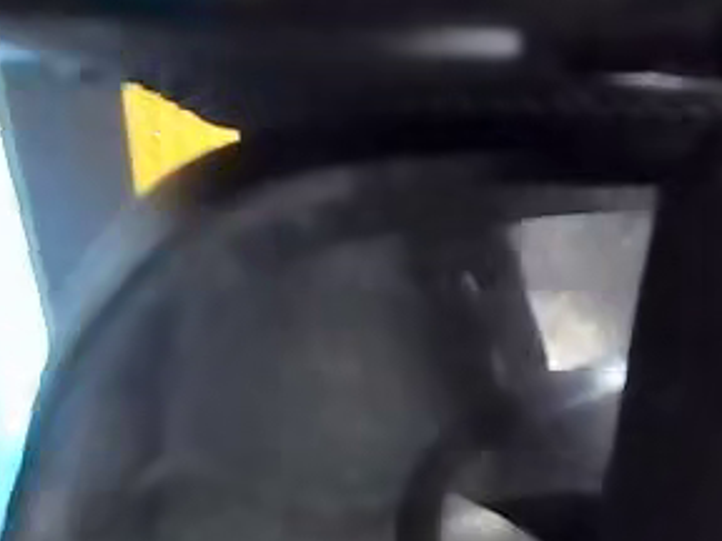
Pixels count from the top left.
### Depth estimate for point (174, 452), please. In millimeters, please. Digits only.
84

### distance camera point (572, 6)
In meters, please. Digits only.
0.053

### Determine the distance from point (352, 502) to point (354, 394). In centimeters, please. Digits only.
1.4

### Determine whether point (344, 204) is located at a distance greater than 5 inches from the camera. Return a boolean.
false

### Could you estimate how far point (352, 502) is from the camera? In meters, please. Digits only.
0.089

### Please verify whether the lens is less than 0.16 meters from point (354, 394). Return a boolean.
true

